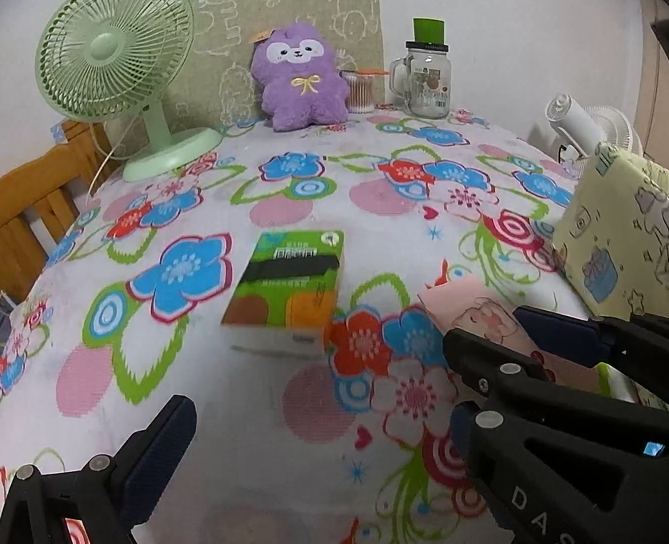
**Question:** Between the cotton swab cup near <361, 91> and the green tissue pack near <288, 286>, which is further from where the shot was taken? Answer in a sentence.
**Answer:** Ranking the green tissue pack near <288, 286> and the cotton swab cup near <361, 91> by depth, the farther comes out as the cotton swab cup.

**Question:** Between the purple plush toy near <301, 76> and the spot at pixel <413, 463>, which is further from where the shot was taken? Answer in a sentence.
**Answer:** Ranking the spot at pixel <413, 463> and the purple plush toy near <301, 76> by depth, the farther comes out as the purple plush toy near <301, 76>.

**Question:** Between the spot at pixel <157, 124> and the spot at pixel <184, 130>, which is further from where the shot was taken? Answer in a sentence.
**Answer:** Ranking the spot at pixel <184, 130> and the spot at pixel <157, 124> by depth, the farther comes out as the spot at pixel <184, 130>.

